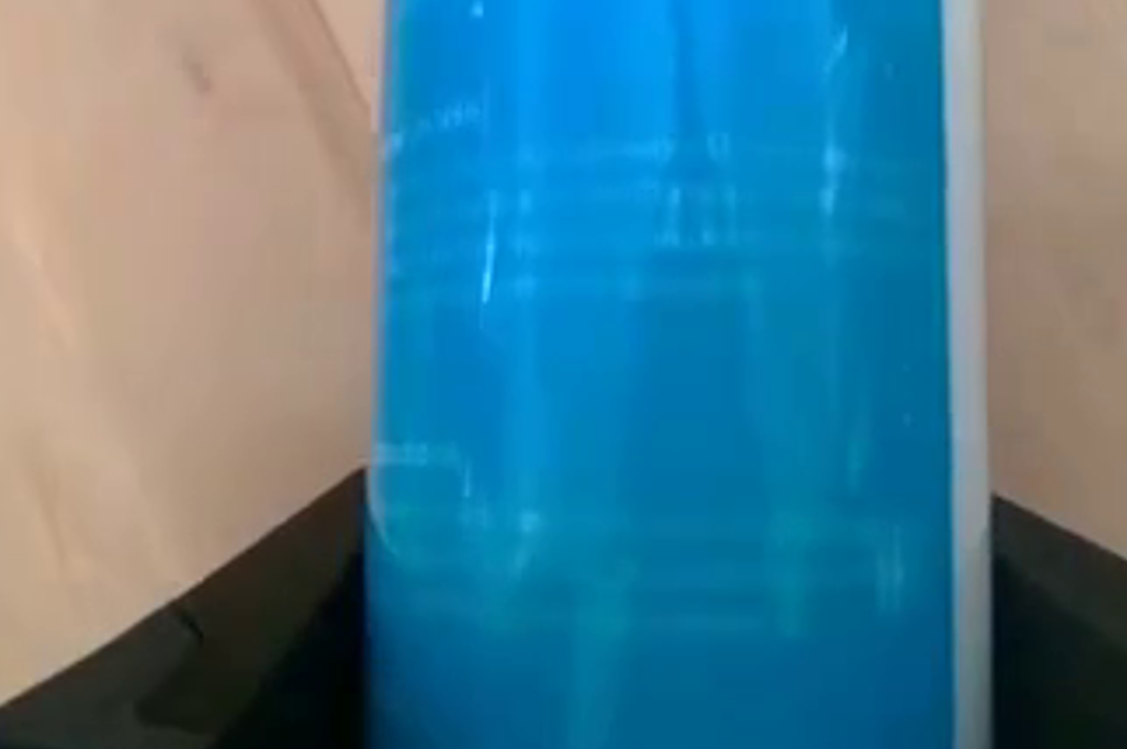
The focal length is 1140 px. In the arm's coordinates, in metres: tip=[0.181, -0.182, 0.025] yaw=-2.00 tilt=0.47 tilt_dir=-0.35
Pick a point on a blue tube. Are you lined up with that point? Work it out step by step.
Blue tube: pixel (684, 645)
Spot straight below the gripper: (652, 523)
Error right in the image ≈ 0.001 m
Error up in the image ≈ -0.006 m
Image right, in the arm's axes = (cos(yaw), sin(yaw)) = (cos(-2.00), sin(-2.00)) = (-0.416, -0.909)
Image up, in the arm's axes = (-sin(yaw), cos(yaw)) = (0.909, -0.416)
Move = error right * image right + error up * image up = 0.001 * (-0.416, -0.909) + (-0.006) * (0.909, -0.416) = (-0.006, 0.002) m
New position = tip + move = (0.181, -0.182) + (-0.006, 0.002) = (0.175, -0.180) m
Distance to move = sqrt((-0.006)^2 + 0.002^2) = 0.006 m
Lined up (within 0.02 m)? 0.006 < 0.02, so yes
